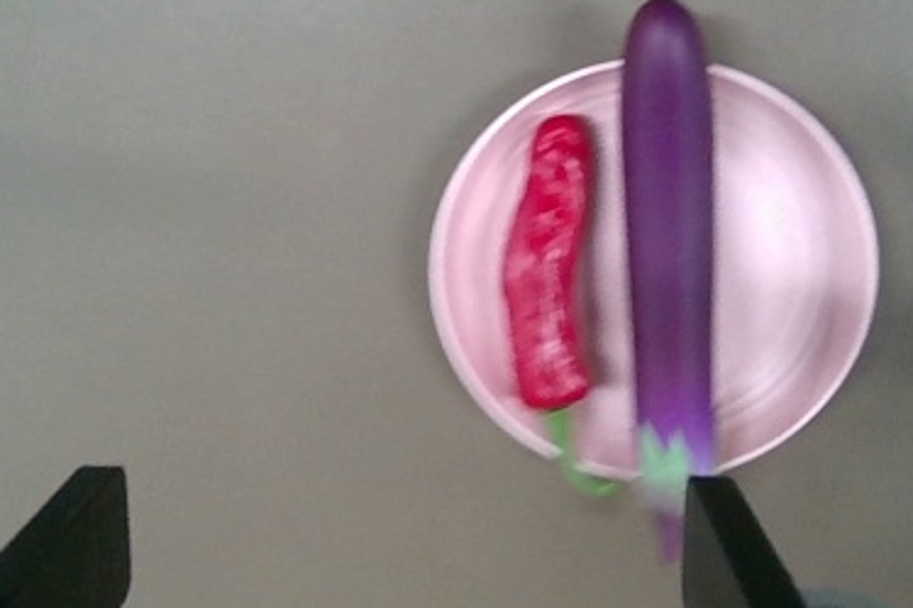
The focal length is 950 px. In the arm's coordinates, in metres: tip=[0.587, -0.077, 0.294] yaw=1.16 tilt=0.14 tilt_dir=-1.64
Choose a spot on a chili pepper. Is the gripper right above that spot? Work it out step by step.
Chili pepper: pixel (552, 206)
Spot straight below the gripper: (520, 233)
Gap right in the image ≈ 0.015 m
Gap up in the image ≈ 0.012 m
Image right, in the arm's axes = (cos(yaw), sin(yaw)) = (cos(1.16), sin(1.16)) = (0.399, 0.917)
Image up, in the arm's axes = (-sin(yaw), cos(yaw)) = (-0.917, 0.399)
Move = gap right × image right + gap up × image up = 0.015 × (0.399, 0.917) + 0.012 × (-0.917, 0.399) = (-0.005, 0.019) m
Goal = tip + move = (0.587, -0.077) + (-0.005, 0.019) = (0.582, -0.058) m
Length of the move = √((-0.005)² + 0.019²) = 0.01965 m
Lined up (within 0.02 m)? 0.01965 < 0.02, so yes
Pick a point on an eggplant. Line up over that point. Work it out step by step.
Eggplant: pixel (667, 108)
Spot straight below the gripper: (520, 233)
Gap right in the image ≈ 0.063 m
Gap up in the image ≈ 0.057 m
Image right, in the arm's axes = (cos(yaw), sin(yaw)) = (cos(1.16), sin(1.16)) = (0.399, 0.917)
Image up, in the arm's axes = (-sin(yaw), cos(yaw)) = (-0.917, 0.399)
Move = gap right × image right + gap up × image up = 0.063 × (0.399, 0.917) + 0.057 × (-0.917, 0.399) = (-0.027, 0.081) m
Goal = tip + move = (0.587, -0.077) + (-0.027, 0.081) = (0.560, 0.004) m
Length of the move = √((-0.027)² + 0.081²) = 0.085 m
Already lined up (within 0.02 m)? 0.085 ≥ 0.02, so no
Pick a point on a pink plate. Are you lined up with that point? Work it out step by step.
Pink plate: pixel (797, 230)
Spot straight below the gripper: (520, 233)
Gap right in the image ≈ 0.125 m
Gap up in the image ≈ -0.003 m
Image right, in the arm's axes = (cos(yaw), sin(yaw)) = (cos(1.16), sin(1.16)) = (0.399, 0.917)
Image up, in the arm's axes = (-sin(yaw), cos(yaw)) = (-0.917, 0.399)
Move = gap right × image right + gap up × image up = 0.125 × (0.399, 0.917) + (-0.003) × (-0.917, 0.399) = (0.053, 0.113) m
Goal = tip + move = (0.587, -0.077) + (0.053, 0.113) = (0.640, 0.036) m
Length of the move = √(0.053² + 0.113²) = 0.125 m
Lined up (within 0.02 m)? 0.125 ≥ 0.02, so no
